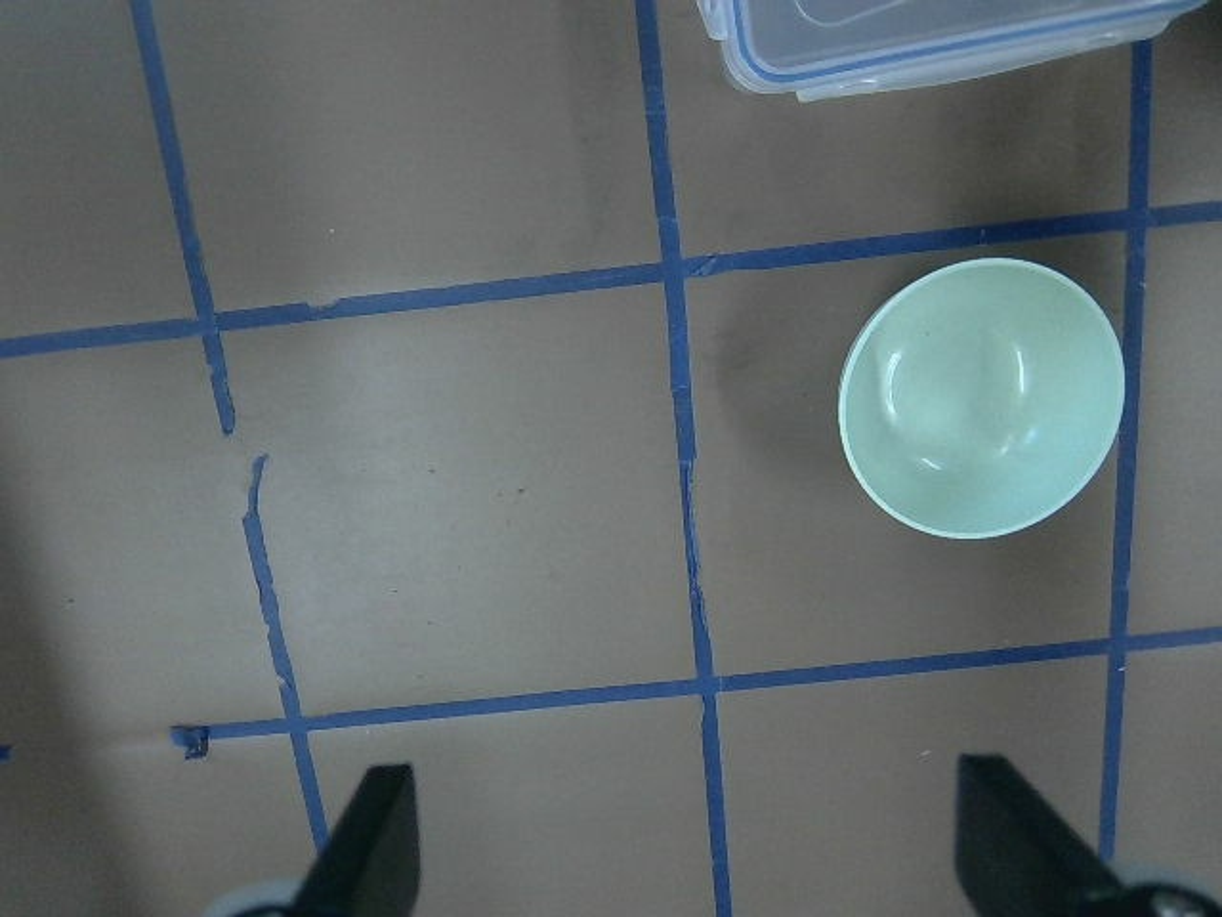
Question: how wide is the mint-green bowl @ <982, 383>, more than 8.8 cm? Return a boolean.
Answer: true

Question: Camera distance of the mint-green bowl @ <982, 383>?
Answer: Its depth is about 18.4 in.

